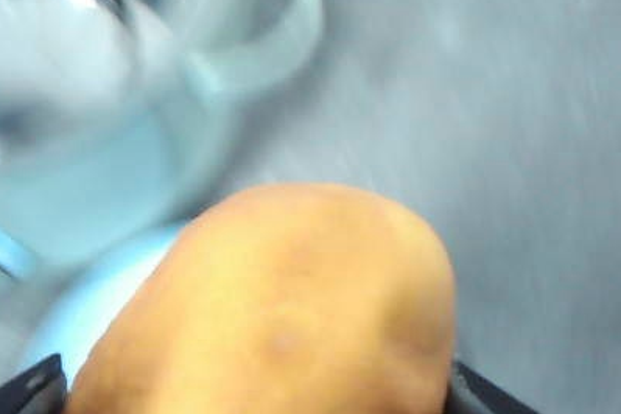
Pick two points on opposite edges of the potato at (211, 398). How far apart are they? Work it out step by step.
Real size ≈ 5.9 cm
Opposite edges: (69, 398), (442, 398)
Size in pixels = 442 - 69 = 373 px
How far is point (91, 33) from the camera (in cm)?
38.7
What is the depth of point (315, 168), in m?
0.382
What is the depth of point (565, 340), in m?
0.351
